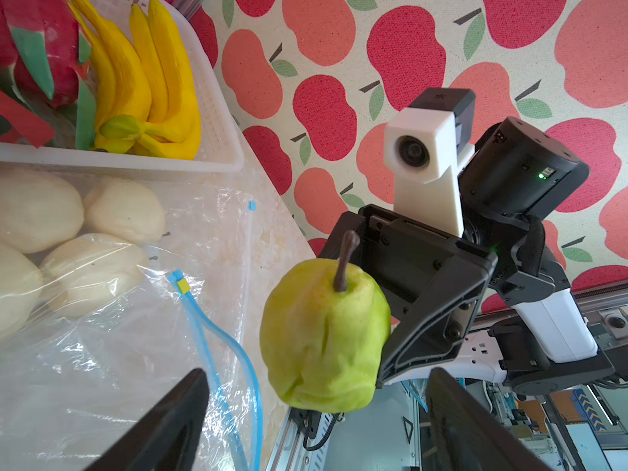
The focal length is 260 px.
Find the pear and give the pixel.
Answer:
[325,334]

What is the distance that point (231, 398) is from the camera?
38.6cm

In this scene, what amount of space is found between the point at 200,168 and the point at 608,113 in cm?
72.9

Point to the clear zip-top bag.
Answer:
(90, 367)

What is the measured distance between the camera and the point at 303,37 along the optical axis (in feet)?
1.913

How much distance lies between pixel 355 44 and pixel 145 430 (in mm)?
667

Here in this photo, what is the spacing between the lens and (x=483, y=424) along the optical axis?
67 millimetres

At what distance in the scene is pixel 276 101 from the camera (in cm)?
65.6

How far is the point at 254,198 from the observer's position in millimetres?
593

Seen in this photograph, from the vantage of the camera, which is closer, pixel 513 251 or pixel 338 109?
pixel 513 251

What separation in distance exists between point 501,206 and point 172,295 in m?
0.387

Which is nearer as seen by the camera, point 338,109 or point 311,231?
point 338,109

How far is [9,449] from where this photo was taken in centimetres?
21.8

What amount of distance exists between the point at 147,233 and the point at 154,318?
0.104 metres

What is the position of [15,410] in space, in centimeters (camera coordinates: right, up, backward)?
(-24.6, -13.6, -22.6)

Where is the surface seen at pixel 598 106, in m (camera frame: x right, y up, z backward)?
(0.537, 0.228, -0.480)

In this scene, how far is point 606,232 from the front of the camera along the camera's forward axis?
559 millimetres

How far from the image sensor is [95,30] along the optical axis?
345 mm

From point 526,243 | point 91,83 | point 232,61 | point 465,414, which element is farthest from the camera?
point 232,61
